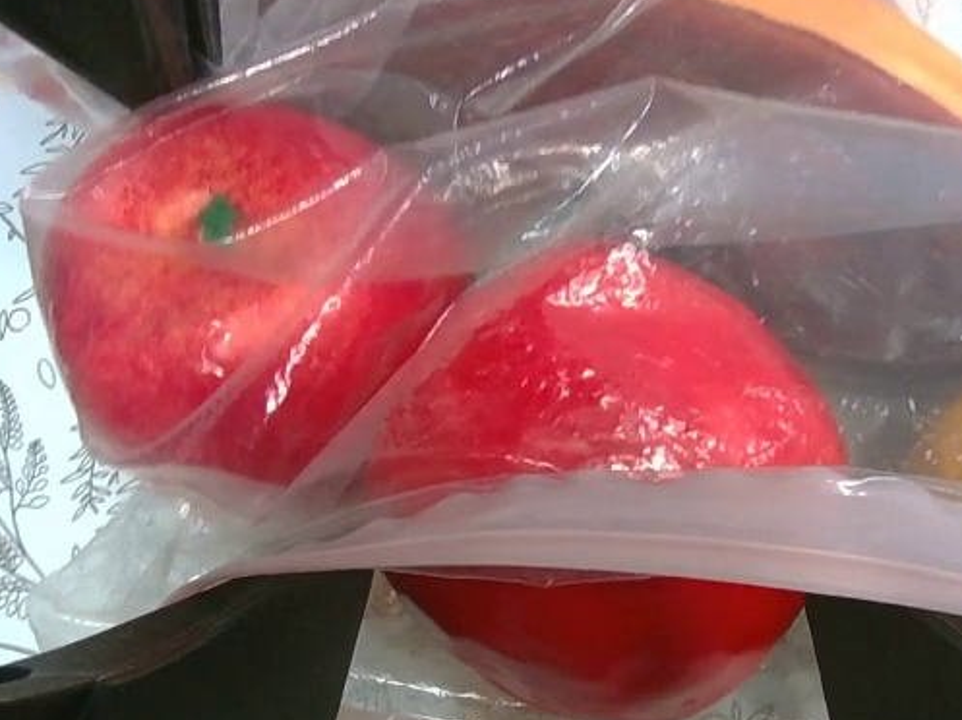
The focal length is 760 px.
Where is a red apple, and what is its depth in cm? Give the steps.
Position in the image: (246, 264)
Edge pixels: (84, 435), (364, 137)
Span in the image = sqrt((364 - 84)**2 + (435 - 137)**2) = 409 px
True span ~ 6.9 cm
Depth = focal length * true span / span in the image = 760 * 6.9 / 409 = 12.8 cm
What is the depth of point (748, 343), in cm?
12.4
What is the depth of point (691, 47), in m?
0.177
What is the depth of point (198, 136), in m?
0.122
